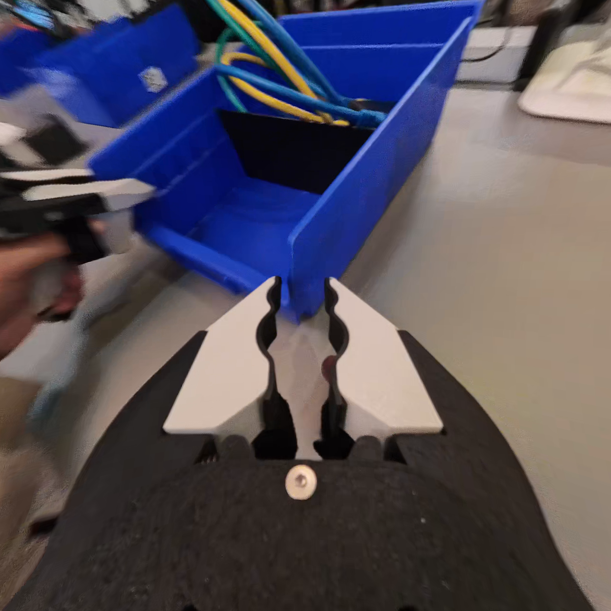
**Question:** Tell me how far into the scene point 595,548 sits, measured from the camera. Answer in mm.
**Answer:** Approximately 121 mm.

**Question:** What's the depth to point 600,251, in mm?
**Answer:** Approximately 191 mm.

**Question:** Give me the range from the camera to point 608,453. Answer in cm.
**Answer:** Approximately 13.6 cm.

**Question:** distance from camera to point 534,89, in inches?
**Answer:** Approximately 11.6 in.

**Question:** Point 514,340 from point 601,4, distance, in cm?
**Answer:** Approximately 220.4 cm.

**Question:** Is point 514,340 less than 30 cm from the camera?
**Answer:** Yep.

